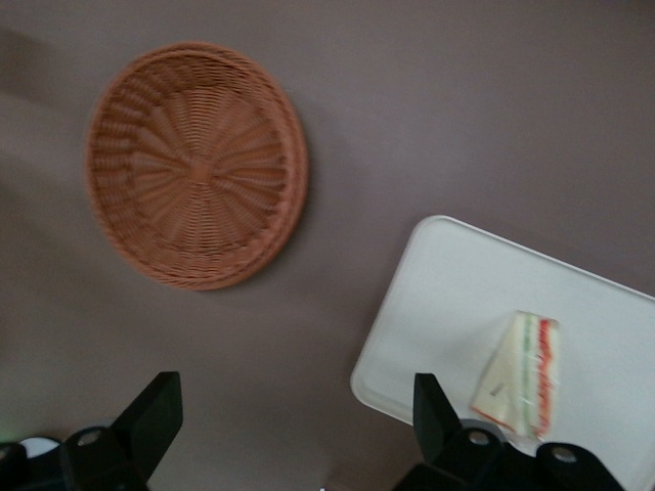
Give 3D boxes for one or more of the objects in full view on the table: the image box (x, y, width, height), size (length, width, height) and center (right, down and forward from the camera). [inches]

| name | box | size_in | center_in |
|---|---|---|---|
| brown wicker basket | [86, 43, 222, 246] | [11.1, 11.0, 2.4] | [-6.4, -3.6, 19.8] |

